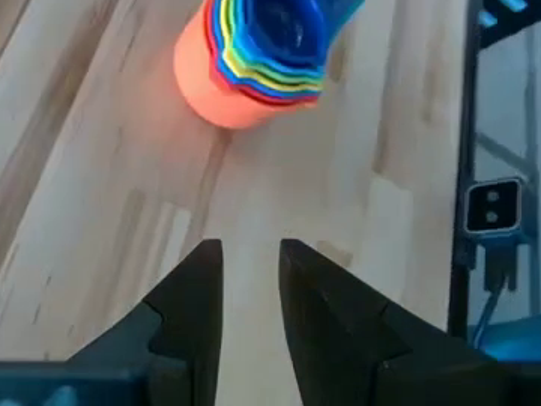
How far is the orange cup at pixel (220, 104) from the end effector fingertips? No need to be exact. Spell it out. eighteen centimetres
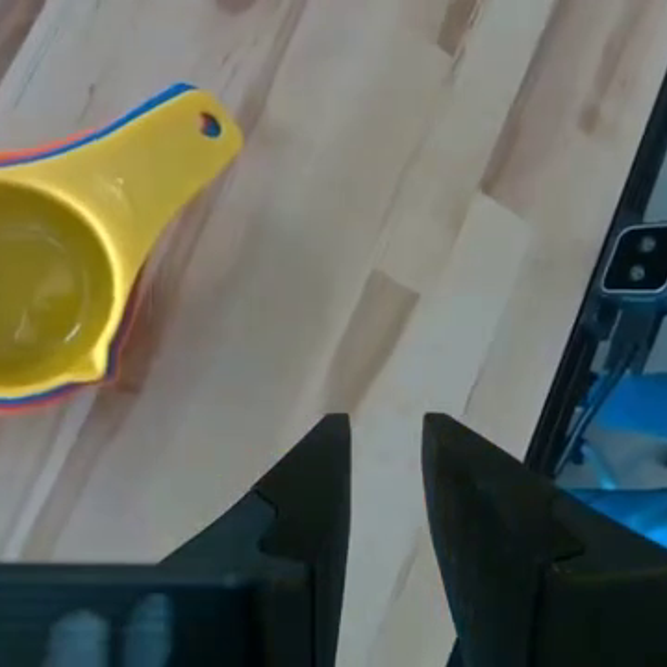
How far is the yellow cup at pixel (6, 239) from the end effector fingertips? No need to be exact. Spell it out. seventeen centimetres
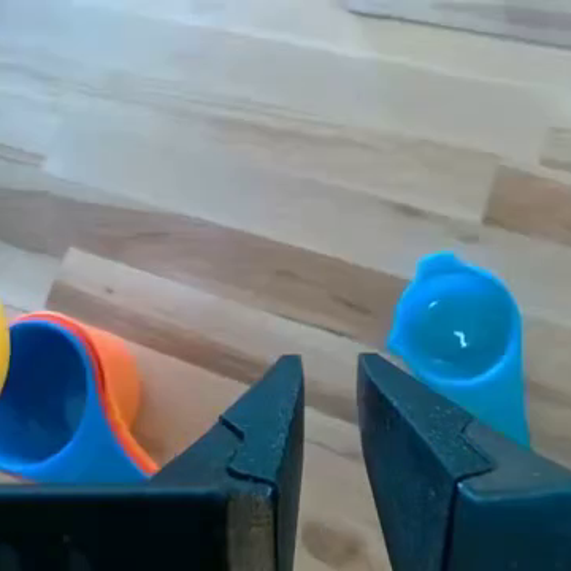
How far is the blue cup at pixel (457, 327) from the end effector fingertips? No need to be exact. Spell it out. eighteen centimetres
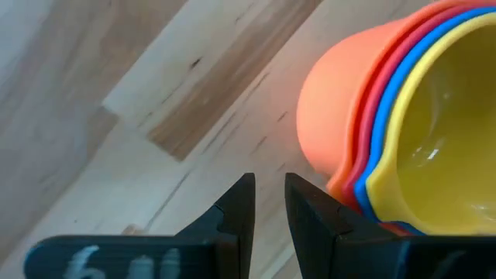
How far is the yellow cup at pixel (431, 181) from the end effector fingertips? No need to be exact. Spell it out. eight centimetres
